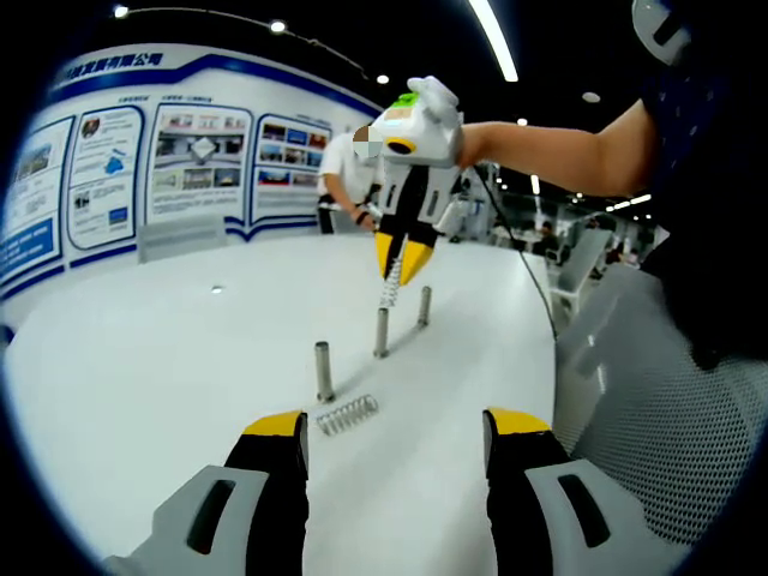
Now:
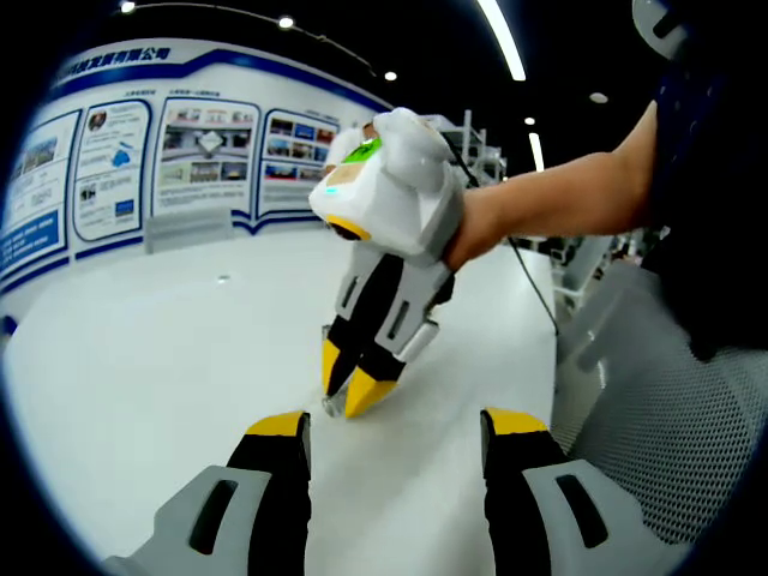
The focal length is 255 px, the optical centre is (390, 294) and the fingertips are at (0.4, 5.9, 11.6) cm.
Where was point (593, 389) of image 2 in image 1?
[593, 394]
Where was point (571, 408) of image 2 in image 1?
[571, 413]
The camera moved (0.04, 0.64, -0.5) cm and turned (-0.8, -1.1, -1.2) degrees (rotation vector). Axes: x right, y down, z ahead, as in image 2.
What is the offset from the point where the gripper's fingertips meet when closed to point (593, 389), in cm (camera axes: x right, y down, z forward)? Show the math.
Same point in image 1: (593, 394)
Lens distortion: too large to triangulate
Depth ≈ 18.8 cm
Right of the camera ≈ 21.1 cm
Down from the camera ≈ 9.8 cm
Offset = (right, down, depth) - fingertips = (21.1, 9.8, 18.8) - (0.4, 5.9, 11.6) = (20.7, 3.9, 7.2) cm
Between the fingers? no
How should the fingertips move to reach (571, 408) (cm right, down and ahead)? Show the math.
Same point in image 1: (571, 413)
Lens distortion: too large to triangulate
Depth ≈ 20.1 cm
Right of the camera ≈ 19.4 cm
Down from the camera ≈ 12.2 cm
Offset = (right, down, depth) - fingertips = (19.4, 12.2, 20.1) - (0.4, 5.9, 11.6) = (19.0, 6.3, 8.5) cm
Between the fingers? no
